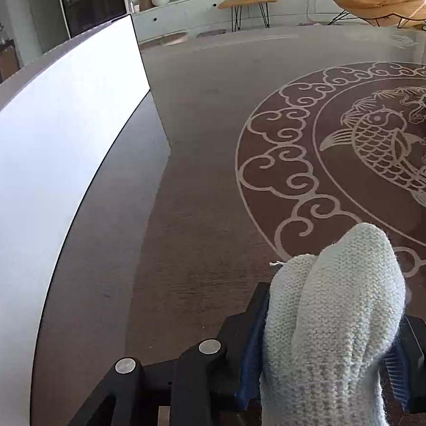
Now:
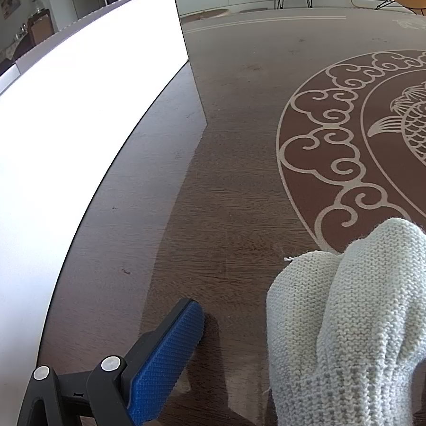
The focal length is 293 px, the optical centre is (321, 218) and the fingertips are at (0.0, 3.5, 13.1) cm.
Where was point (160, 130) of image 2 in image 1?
[127, 159]
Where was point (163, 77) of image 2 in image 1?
[128, 107]
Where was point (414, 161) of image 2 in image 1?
[365, 169]
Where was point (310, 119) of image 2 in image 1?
[265, 140]
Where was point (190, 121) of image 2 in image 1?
[155, 147]
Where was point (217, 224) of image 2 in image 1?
[186, 244]
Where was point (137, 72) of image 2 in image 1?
[103, 105]
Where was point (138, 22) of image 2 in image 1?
[105, 54]
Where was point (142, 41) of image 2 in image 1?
[105, 76]
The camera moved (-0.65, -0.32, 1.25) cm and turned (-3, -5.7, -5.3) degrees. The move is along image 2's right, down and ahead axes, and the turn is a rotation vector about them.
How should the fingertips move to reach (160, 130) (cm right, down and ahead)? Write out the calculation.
Same point in image 1: (127, 159)
Lens distortion: too large to triangulate
Depth ≈ 19.7 cm
Right of the camera ≈ -12.7 cm
Down from the camera ≈ -6.9 cm
From the fingertips = (right, down, depth) - fingertips = (-12.7, -6.9, 19.7) - (0.0, 3.5, 13.1) = (-12.7, -10.4, 6.6) cm
Would the fingertips close on that exact spot? no
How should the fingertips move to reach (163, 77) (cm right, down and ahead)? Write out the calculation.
Same point in image 1: (128, 107)
Lens distortion: too large to triangulate
Depth ≈ 23.3 cm
Right of the camera ≈ -15.6 cm
Down from the camera ≈ -13.9 cm
From the fingertips = (right, down, depth) - fingertips = (-15.6, -13.9, 23.3) - (0.0, 3.5, 13.1) = (-15.6, -17.4, 10.2) cm
Would the fingertips close on that exact spot? no
